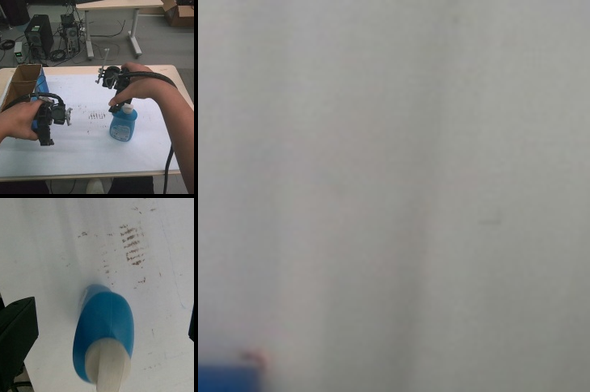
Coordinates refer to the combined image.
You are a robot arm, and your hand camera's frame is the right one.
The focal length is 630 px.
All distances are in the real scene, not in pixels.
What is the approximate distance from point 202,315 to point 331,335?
0.049m

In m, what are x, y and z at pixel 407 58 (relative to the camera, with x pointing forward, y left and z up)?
(0.205, -0.003, 0.043)

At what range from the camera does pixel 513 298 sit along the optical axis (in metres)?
0.227

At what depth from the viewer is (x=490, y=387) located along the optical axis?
9.29 inches

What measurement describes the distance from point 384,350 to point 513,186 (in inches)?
2.95

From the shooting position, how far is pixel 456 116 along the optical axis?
0.690 ft

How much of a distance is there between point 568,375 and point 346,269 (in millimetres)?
91

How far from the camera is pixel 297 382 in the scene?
0.232 metres

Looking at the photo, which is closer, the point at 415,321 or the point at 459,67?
the point at 459,67

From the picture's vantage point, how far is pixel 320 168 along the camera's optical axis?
0.212m

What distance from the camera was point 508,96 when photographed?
209mm

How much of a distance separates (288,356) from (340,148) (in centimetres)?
8.1

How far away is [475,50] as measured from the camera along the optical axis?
0.205 meters

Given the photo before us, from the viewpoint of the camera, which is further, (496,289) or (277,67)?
(496,289)

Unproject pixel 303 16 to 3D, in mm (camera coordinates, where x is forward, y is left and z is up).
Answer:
(200, 29, 56)

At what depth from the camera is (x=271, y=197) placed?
213mm

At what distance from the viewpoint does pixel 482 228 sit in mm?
220

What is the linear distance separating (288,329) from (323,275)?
26mm

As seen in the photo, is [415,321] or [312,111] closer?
[312,111]

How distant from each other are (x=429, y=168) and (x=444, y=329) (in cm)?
6.0

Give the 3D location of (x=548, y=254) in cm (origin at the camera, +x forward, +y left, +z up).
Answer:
(22.4, -5.2, -2.1)
